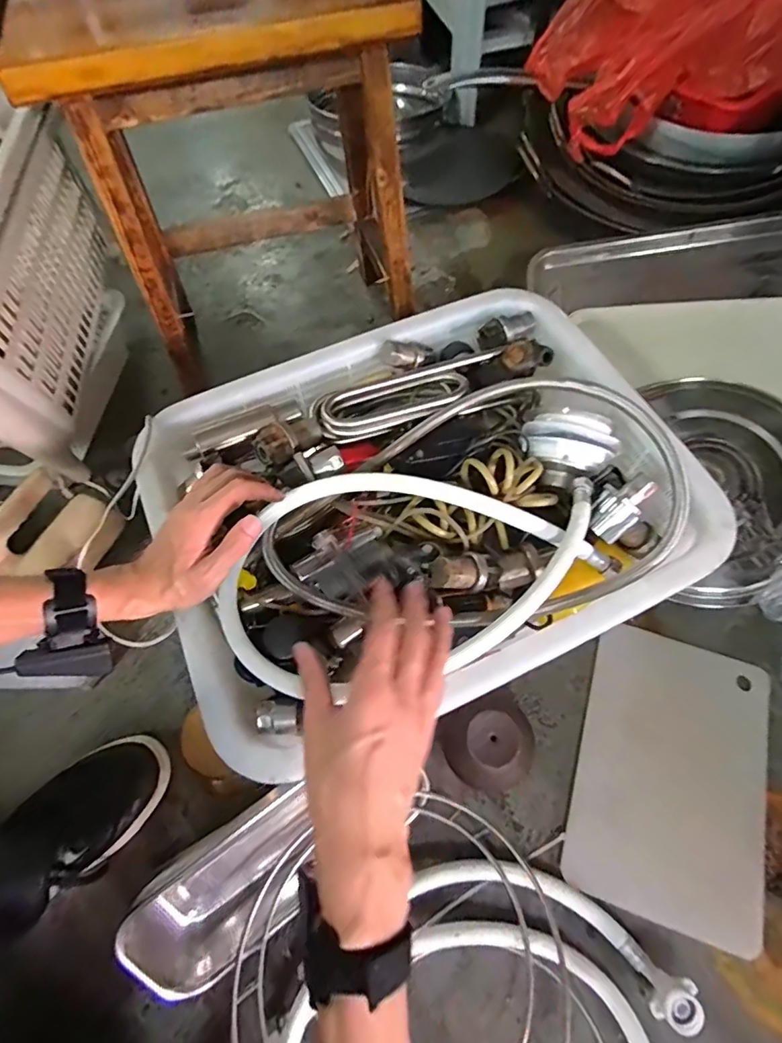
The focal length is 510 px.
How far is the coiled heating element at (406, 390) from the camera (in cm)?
60.5
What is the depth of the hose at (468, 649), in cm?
49.1
